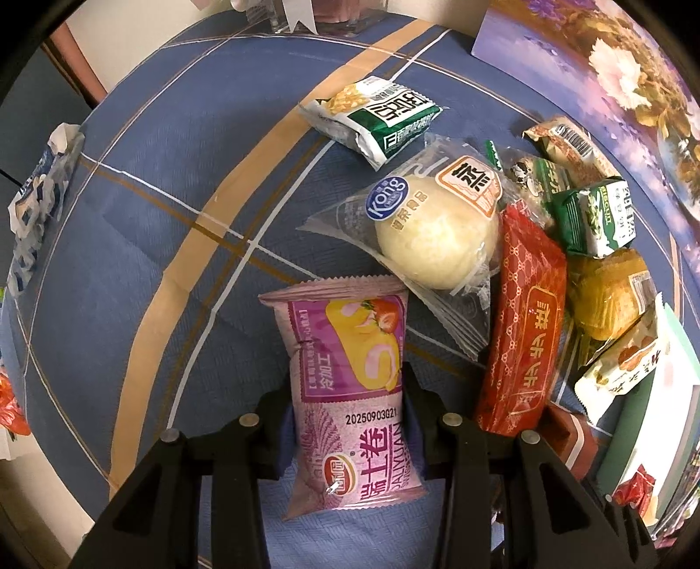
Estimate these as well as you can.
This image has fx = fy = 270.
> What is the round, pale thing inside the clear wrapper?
A bun or small cake
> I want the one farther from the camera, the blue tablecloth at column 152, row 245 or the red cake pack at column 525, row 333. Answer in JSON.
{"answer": "blue tablecloth"}
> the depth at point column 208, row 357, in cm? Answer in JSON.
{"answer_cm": 12.3}
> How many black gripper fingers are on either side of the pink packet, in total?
Two
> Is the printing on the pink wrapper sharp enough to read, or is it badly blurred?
Sharp enough to read
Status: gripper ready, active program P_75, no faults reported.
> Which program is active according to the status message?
P_75
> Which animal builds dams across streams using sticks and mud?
The beaver
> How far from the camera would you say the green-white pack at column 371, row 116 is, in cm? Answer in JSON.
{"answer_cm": 11.8}
